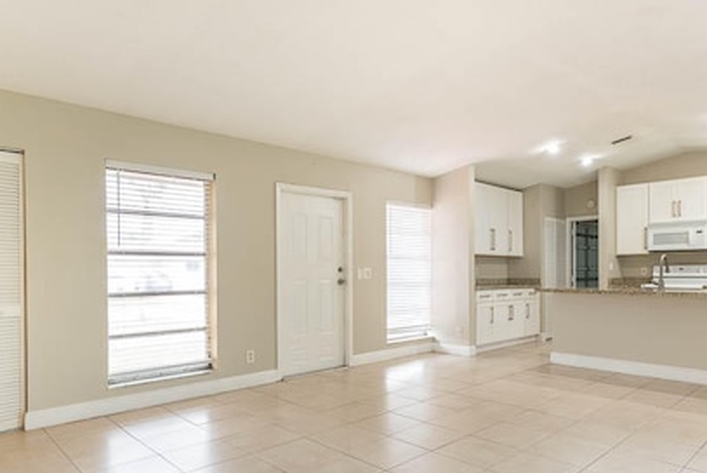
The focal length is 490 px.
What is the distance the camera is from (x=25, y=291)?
3985mm

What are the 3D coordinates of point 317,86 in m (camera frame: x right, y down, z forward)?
(-0.27, -1.18, 4.04)

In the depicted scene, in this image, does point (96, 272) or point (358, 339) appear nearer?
point (96, 272)

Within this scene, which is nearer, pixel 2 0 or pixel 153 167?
pixel 2 0

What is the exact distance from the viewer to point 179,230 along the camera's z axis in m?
4.79

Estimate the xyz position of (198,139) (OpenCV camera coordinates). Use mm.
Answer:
(-1437, -894, 4889)

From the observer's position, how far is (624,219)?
23.6 ft

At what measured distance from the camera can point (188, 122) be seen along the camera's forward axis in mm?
4702

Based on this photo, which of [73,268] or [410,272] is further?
[410,272]

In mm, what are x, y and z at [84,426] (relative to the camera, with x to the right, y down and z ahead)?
(-2079, 1499, 3916)

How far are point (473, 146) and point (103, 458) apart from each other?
15.5 ft

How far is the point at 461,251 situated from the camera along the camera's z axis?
6.62 metres

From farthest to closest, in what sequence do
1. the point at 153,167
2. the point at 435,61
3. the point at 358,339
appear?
the point at 358,339, the point at 153,167, the point at 435,61

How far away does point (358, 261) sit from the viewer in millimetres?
6093

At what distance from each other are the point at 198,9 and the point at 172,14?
0.55 ft

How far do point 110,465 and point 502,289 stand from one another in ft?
18.2

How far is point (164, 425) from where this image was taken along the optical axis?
12.7 feet

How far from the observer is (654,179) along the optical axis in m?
7.20

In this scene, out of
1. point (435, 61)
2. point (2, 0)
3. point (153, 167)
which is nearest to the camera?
point (2, 0)

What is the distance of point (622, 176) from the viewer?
7552 millimetres

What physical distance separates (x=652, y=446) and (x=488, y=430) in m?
1.10

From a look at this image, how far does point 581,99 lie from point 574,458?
123 inches

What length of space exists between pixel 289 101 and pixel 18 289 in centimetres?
257
